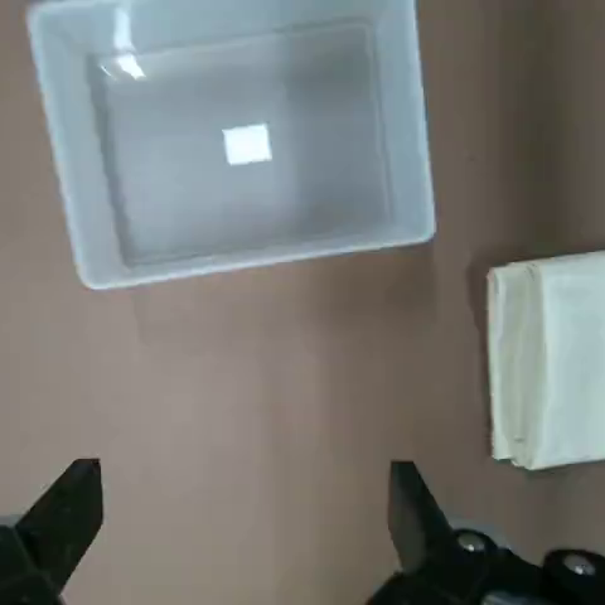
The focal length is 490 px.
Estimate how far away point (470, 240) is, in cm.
53.9
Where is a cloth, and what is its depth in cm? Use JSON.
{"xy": [581, 327], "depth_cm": 53.8}
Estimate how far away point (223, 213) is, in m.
0.534
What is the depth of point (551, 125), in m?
0.521
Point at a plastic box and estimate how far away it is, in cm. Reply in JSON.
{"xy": [231, 132], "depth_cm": 52.1}
